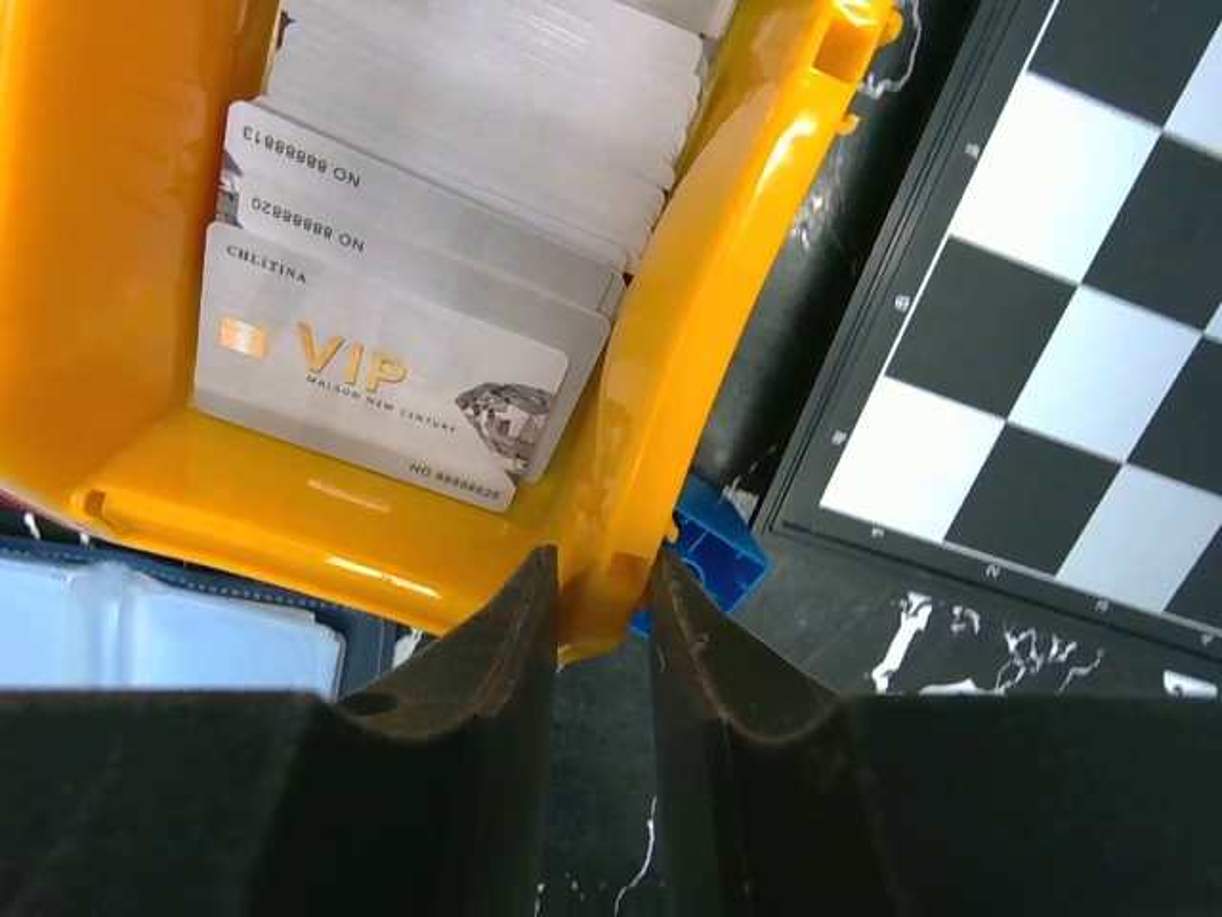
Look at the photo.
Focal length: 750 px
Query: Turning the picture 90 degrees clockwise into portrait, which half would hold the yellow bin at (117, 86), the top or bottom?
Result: top
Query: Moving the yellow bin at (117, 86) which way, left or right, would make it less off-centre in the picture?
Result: right
